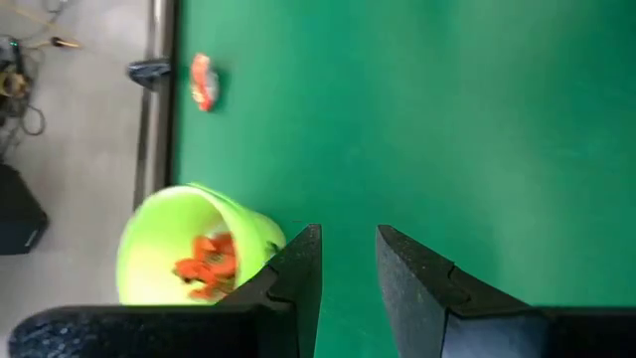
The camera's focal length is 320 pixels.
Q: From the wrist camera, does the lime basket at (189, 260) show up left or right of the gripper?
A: left
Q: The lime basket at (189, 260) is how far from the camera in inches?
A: 14.0 in
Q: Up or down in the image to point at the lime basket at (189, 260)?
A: down
